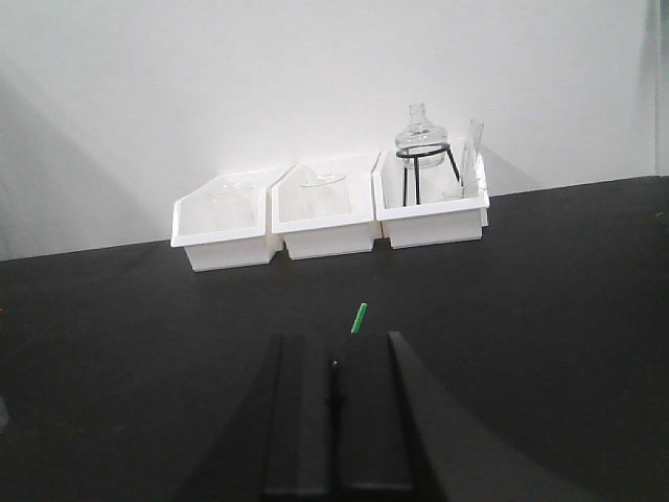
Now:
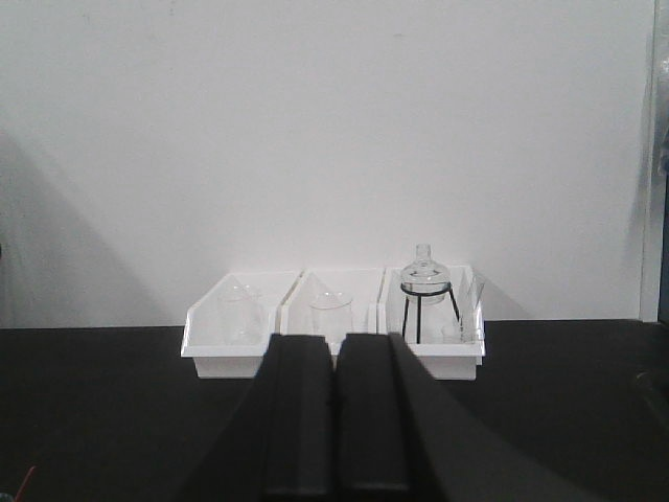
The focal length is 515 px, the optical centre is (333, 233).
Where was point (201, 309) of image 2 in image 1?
[190, 202]
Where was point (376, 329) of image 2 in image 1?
[372, 199]
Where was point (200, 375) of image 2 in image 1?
[195, 268]
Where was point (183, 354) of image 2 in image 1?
[173, 244]
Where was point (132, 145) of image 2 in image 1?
[100, 46]
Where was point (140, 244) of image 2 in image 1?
[123, 154]
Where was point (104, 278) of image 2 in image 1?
[91, 196]
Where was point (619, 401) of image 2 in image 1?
[639, 234]
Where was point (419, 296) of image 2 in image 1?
[416, 158]
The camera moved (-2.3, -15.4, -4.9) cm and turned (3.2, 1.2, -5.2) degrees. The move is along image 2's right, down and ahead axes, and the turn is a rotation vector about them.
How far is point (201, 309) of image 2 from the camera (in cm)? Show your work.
In image 1: (190, 202)
Lens distortion: small
Corrected for the turn = (190, 202) rotated by (-3.2, -1.2, 5.2) degrees = (181, 217)
Disparity in y = 217 - 309 = -92 px
Pixels from centre = 217 - 233 = -16 px
Depth = (focal length * move down - pixels from centre * move ahead) / disparity = (515 * (-15.4) - (-16) * (-4.9)) / (-92) = (-7931 - 78.4) / (-92) = -8009.4 / (-92) = 87.1 cm
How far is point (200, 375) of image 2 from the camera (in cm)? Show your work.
In image 1: (195, 268)
Lens distortion: small
Corrected for the turn = (195, 268) rotated by (-3.2, -1.2, 5.2) degrees = (179, 284)
Disparity in y = 284 - 375 = -91 px
Pixels from centre = 284 - 233 = 51 px
Depth = (focal length * move down - pixels from centre * move ahead) / disparity = (515 * (-15.4) - 51 * (-4.9)) / (-91) = (-7931 - (-249.9)) / (-91) = -7681.1 / (-91) = 84.4 cm
